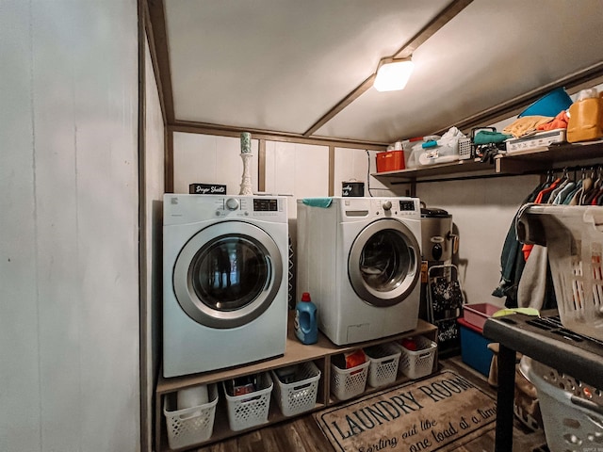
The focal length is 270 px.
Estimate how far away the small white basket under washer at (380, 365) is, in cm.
180.2
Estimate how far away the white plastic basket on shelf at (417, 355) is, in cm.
188.9
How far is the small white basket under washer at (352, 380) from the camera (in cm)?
168.6
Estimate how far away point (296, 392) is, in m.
1.556
